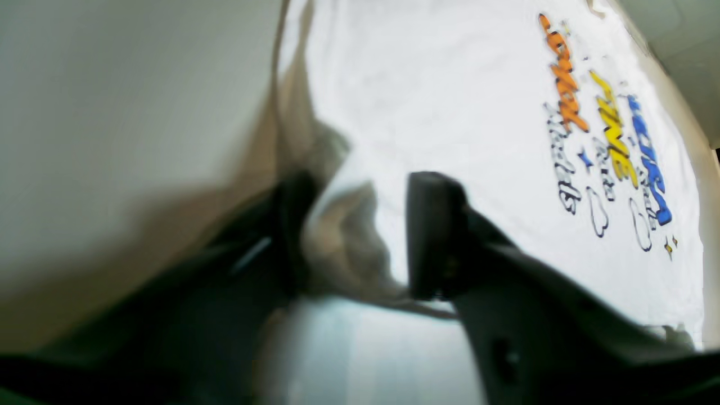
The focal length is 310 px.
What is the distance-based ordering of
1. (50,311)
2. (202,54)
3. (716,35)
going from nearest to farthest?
(50,311), (202,54), (716,35)

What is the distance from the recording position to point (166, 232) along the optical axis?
8.3 cm

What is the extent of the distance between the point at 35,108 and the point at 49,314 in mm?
49

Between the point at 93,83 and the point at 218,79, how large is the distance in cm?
3.2

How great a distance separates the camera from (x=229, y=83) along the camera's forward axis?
100 mm

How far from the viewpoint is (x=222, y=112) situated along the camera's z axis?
97 mm

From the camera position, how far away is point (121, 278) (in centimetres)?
7.7

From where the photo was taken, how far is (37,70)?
0.074 m

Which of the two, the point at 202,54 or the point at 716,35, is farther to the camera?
the point at 716,35

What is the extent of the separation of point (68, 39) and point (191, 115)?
0.033 m

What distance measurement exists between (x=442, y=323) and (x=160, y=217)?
0.108 meters

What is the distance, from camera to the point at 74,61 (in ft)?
0.258

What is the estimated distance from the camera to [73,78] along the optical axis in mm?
78

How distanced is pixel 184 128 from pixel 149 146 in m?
0.011

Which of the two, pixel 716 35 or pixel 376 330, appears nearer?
pixel 376 330

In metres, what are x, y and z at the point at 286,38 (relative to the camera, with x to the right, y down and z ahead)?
(-0.030, -0.063, 0.114)

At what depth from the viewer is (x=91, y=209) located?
2.97 inches

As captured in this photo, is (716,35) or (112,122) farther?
(716,35)

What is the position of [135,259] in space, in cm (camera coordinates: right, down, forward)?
(-6.0, 1.4, 7.9)

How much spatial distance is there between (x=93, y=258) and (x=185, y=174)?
3.0 cm

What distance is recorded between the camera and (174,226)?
84mm

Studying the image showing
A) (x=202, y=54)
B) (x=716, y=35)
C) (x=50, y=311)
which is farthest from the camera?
(x=716, y=35)

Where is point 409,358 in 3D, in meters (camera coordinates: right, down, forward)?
(0.016, 0.058, 0.116)
